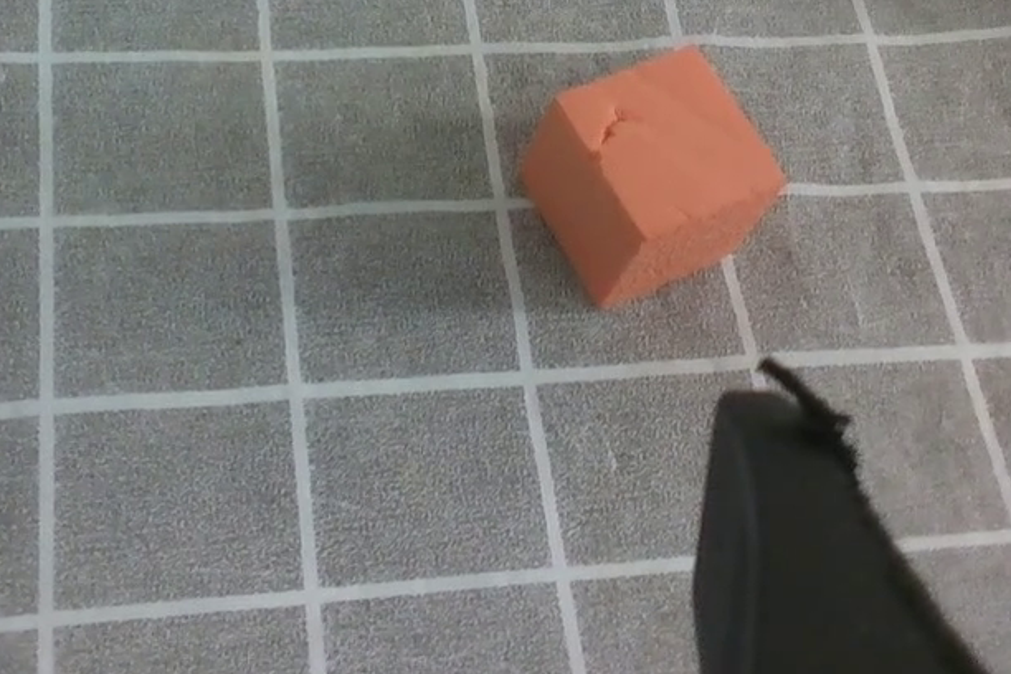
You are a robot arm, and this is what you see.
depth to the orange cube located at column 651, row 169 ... 29.1 centimetres
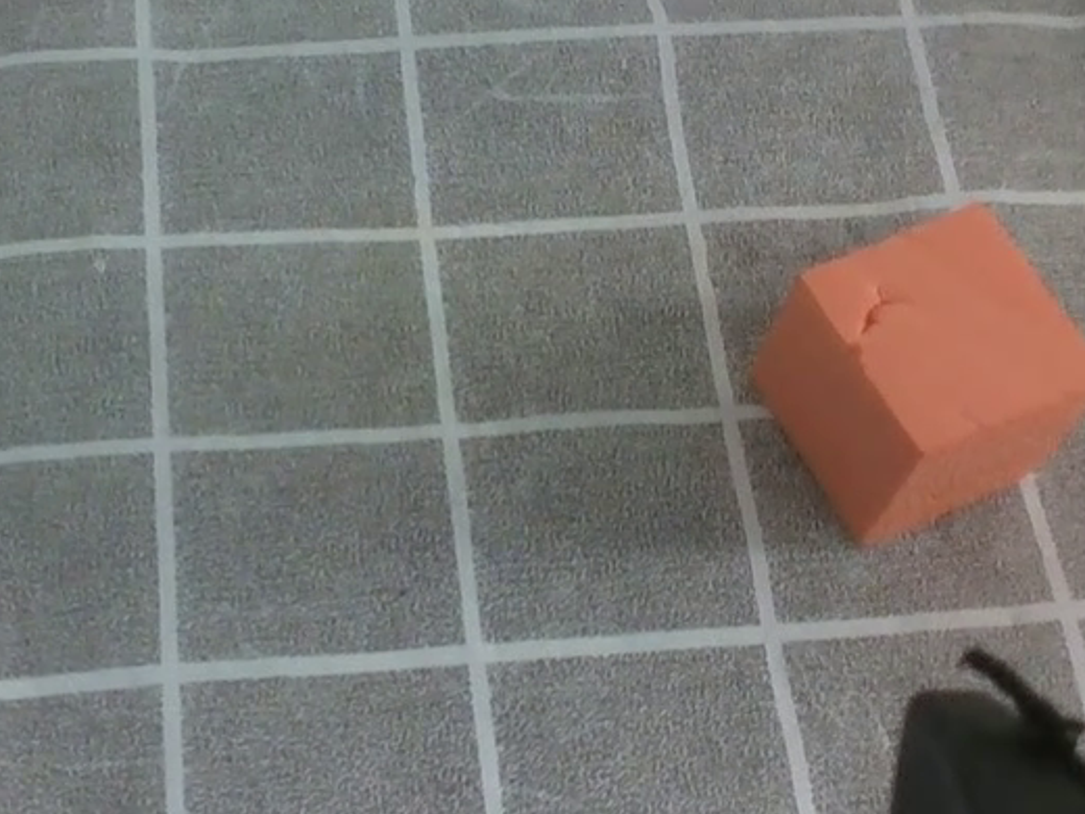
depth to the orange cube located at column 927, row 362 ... 28.6 centimetres
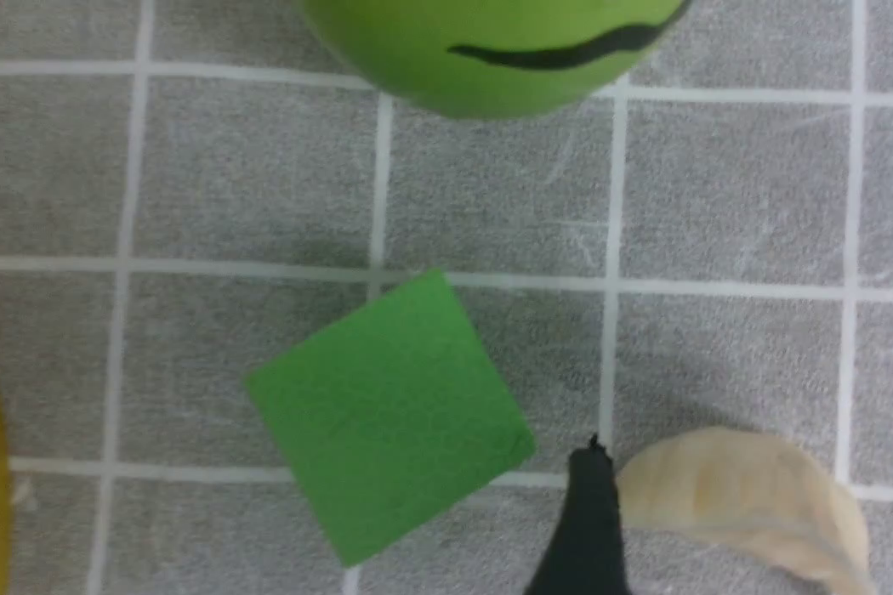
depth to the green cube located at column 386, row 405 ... 11.9 centimetres
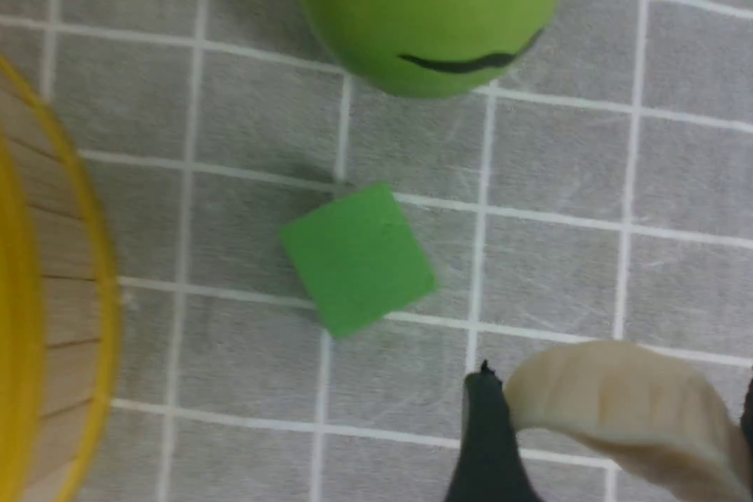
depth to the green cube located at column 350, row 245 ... 17.9 centimetres
